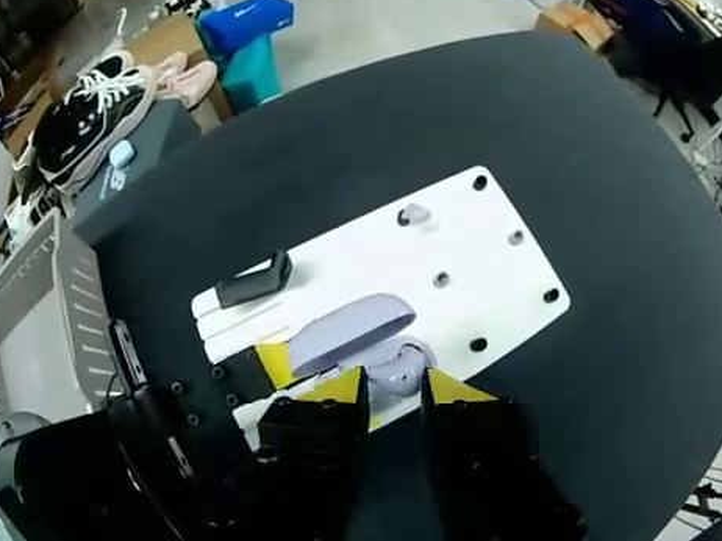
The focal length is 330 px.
[request] 0.63m — is point 352,11 closer than that to the camera?
[reply] No.
[request] 0.1m — is point 516,211 closer than that to the camera?
[reply] No.
[request] 0.4m — is point 536,296 closer than that to the camera?
[reply] Yes.
[request] 0.63m — is point 497,232 closer than that to the camera?
[reply] Yes.
[request] 0.2m — is point 536,186 closer than that to the camera?
[reply] No.
